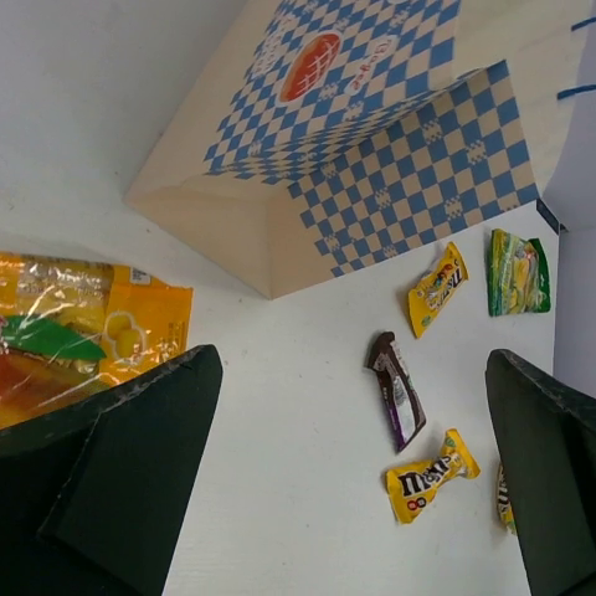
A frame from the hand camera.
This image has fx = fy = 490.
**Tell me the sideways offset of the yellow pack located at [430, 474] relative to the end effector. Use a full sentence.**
Relative to the jaws, the side-to-side position of the yellow pack located at [430, 474] is 7.4 centimeters to the right.

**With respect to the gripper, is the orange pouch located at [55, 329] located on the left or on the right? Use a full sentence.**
Compared with the jaws, the orange pouch located at [55, 329] is off to the left.

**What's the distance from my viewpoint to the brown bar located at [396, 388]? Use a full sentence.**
From where the picture was taken, the brown bar located at [396, 388] is about 53.4 centimeters away.

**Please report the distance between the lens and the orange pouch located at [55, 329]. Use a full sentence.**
Along the camera's viewing axis, the orange pouch located at [55, 329] is 26.7 centimeters out.

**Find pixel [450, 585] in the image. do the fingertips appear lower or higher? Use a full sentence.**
In the image, the fingertips appear higher than pixel [450, 585].

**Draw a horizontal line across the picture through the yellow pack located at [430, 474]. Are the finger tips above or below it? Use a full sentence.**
In the picture, the finger tips are above the yellow pack located at [430, 474].

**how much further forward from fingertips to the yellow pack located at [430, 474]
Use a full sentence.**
Looking down the gripper's axis, the fingertips are behind the yellow pack located at [430, 474] by 11.5 centimeters.

